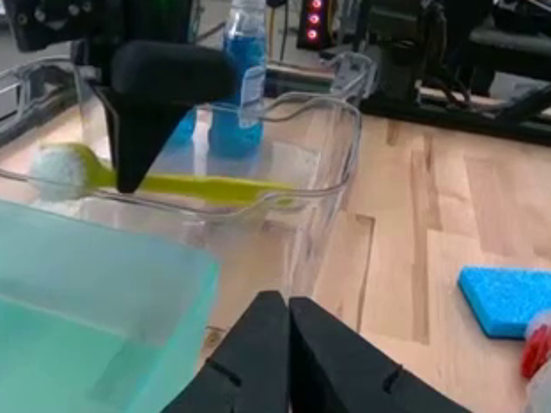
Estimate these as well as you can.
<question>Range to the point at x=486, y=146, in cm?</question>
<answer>67.2 centimeters.</answer>
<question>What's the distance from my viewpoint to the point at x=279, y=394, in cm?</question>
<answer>6.7 centimeters.</answer>
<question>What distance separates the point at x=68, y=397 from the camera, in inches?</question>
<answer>11.2 inches.</answer>
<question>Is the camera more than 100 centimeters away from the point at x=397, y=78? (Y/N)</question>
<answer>N.</answer>
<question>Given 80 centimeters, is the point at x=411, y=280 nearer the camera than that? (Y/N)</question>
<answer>Y.</answer>
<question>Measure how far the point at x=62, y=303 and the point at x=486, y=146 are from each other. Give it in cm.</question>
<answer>51.4 centimeters.</answer>
